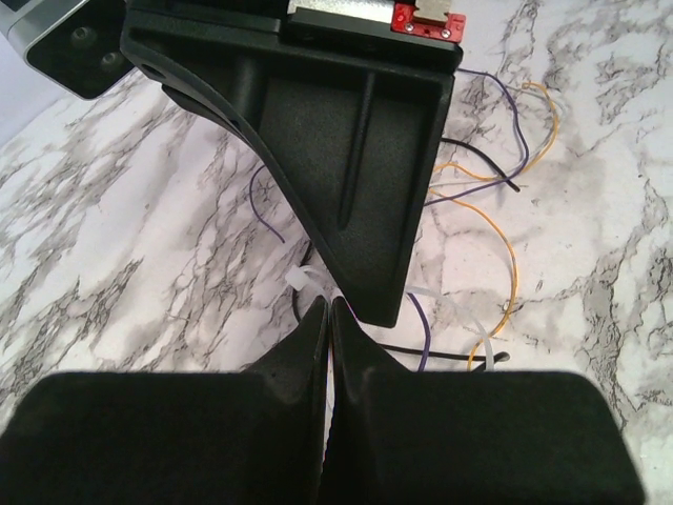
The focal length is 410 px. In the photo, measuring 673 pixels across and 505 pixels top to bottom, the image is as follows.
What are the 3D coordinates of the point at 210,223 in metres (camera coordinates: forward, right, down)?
(0.318, -0.097, -0.024)

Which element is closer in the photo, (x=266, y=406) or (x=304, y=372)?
(x=266, y=406)

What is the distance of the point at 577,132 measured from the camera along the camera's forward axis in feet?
0.89

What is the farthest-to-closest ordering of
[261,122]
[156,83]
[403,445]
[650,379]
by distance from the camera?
[156,83] > [650,379] > [261,122] > [403,445]

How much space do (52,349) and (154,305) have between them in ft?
0.27

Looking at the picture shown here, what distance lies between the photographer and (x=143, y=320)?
0.934 ft

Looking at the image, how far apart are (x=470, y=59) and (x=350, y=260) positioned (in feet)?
0.93

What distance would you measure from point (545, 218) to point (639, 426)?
0.12m

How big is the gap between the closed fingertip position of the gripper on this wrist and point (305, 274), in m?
0.12

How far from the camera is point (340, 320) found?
0.389 ft

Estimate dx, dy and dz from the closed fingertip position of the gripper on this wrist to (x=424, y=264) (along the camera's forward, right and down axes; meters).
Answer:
(0.100, 0.060, -0.012)

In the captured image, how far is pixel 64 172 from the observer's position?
415mm

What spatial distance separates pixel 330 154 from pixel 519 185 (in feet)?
0.57

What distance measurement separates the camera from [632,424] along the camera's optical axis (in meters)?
0.18

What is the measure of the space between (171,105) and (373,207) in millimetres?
372

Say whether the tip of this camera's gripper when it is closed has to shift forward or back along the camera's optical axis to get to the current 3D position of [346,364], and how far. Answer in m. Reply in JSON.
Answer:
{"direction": "back", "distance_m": 0.064}

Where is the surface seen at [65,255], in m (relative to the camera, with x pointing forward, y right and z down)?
(0.345, -0.229, 0.001)

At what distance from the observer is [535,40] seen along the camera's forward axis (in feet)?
1.09

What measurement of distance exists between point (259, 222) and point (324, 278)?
75 millimetres

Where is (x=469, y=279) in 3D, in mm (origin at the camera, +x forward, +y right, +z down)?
(237, 77, 15)

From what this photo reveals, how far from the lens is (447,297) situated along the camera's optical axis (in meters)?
0.23

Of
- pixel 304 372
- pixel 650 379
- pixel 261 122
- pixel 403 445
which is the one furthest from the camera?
pixel 650 379

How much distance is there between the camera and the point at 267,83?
0.439 ft

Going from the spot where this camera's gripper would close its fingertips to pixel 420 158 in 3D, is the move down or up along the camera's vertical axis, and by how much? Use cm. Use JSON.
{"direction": "up", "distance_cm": 4.8}

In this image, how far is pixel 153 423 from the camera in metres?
0.03

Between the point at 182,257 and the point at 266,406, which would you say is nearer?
the point at 266,406
